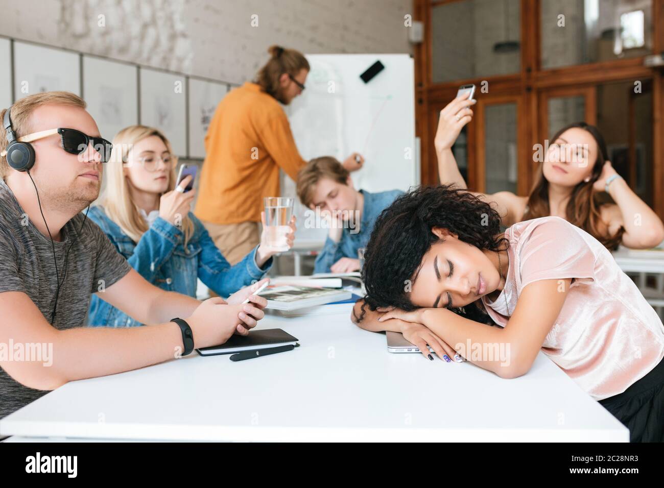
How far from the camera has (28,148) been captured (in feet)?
3.37

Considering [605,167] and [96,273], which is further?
[605,167]

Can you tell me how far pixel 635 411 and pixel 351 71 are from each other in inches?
126

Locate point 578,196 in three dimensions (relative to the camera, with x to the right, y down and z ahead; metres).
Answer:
(1.13, -0.22, 2.47)

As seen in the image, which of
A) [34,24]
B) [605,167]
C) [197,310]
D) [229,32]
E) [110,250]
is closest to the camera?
[197,310]

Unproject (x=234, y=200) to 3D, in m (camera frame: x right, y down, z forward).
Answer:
(-0.56, -0.25, 3.09)

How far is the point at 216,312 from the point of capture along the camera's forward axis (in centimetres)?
110

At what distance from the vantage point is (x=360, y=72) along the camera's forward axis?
3.83 meters

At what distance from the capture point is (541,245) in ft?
3.41

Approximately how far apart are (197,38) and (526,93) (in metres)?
3.66

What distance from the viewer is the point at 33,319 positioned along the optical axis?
0.89 meters

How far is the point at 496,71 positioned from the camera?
20.2 feet

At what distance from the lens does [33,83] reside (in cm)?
286

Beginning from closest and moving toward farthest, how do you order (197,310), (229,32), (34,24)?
(197,310)
(34,24)
(229,32)

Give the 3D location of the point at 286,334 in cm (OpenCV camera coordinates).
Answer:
(-10, 20, 117)

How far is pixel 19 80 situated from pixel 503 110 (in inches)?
193

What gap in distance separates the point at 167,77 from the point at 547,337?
3.33m

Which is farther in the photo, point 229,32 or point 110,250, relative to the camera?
point 229,32

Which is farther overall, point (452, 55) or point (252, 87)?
point (452, 55)

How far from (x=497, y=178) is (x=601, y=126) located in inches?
45.9

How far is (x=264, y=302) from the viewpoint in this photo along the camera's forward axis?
45.3 inches

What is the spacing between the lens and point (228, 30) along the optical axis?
4.33 m
